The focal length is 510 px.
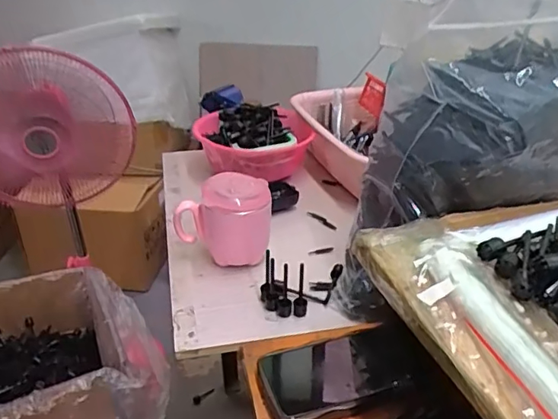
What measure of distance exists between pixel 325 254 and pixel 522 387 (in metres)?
0.381

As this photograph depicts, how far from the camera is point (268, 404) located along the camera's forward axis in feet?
1.418

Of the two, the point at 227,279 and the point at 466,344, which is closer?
the point at 466,344

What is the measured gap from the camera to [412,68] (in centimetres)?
47.6

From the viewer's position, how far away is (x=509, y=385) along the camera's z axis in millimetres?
282

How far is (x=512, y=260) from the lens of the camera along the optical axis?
13.75 inches

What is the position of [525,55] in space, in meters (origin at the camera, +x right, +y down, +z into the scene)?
(0.230, -0.144, 0.479)

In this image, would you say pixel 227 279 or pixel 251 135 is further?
pixel 251 135

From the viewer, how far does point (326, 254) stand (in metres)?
0.648

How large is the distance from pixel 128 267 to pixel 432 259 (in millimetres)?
1440

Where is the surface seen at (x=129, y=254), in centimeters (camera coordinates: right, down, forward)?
(-47.9, 14.6, 165.3)

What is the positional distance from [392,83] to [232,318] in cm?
28.7

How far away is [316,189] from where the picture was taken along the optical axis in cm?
78.4

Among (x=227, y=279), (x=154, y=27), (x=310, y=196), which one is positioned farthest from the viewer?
(x=154, y=27)

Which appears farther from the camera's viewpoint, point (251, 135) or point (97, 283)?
point (97, 283)

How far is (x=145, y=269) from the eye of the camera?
1.695 m

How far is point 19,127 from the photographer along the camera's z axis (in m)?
1.135

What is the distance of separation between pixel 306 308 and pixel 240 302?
2.86 inches

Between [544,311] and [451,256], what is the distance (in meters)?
0.068

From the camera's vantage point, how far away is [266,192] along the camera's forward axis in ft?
1.944

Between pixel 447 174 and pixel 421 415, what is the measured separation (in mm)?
206

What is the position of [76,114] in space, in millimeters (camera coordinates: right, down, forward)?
(-390, -183, 991)

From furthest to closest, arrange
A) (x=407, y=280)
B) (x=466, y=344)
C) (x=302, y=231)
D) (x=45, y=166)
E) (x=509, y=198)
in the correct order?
(x=45, y=166) > (x=302, y=231) > (x=509, y=198) > (x=407, y=280) > (x=466, y=344)
